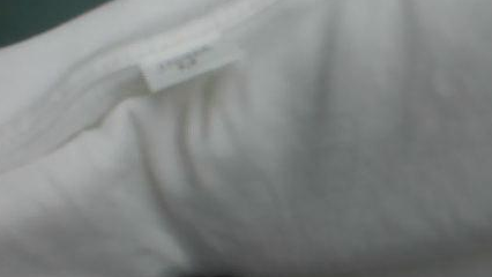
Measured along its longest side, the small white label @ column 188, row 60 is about 2.0 cm.
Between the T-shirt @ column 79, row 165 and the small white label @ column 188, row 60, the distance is 3.1 cm.
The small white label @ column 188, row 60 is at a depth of 11.6 cm.
